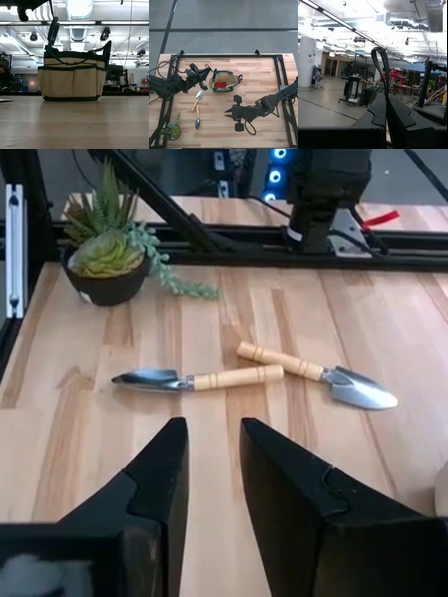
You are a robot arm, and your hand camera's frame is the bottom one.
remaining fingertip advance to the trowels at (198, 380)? 287 mm
